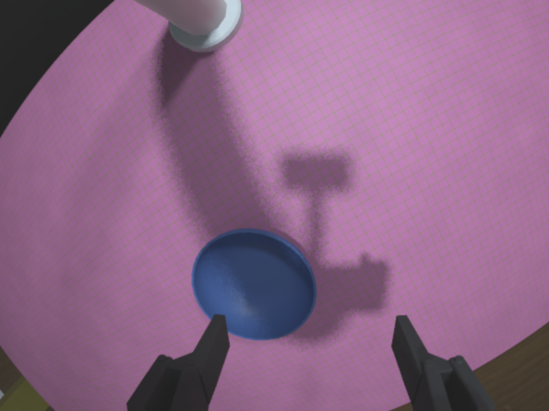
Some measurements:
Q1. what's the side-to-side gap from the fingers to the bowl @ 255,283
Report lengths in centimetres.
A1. 7.2 centimetres left.

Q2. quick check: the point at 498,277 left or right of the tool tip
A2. Right.

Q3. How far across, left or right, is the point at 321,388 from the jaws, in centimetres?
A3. 1.5 centimetres right.

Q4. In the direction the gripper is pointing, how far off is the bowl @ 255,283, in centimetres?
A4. 20.5 centimetres.

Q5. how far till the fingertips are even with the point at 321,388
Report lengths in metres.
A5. 0.209 metres.

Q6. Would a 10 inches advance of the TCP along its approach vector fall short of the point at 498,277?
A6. No.

